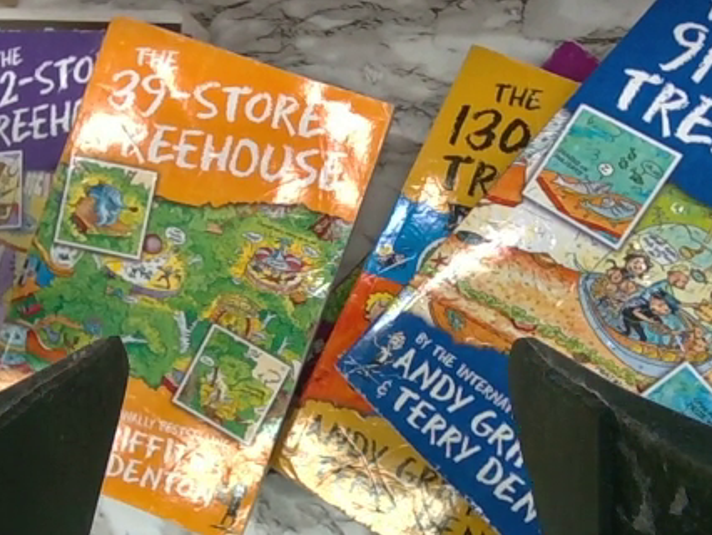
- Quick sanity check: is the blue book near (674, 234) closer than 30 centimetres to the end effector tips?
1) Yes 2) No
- 1
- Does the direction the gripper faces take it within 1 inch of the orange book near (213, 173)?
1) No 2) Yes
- 1
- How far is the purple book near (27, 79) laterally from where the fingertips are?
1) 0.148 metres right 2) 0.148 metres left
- 2
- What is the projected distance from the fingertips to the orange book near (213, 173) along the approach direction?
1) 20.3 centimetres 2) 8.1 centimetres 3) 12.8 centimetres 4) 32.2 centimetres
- 3
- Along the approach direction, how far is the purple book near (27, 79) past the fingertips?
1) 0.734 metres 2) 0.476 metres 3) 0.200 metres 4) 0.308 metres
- 3
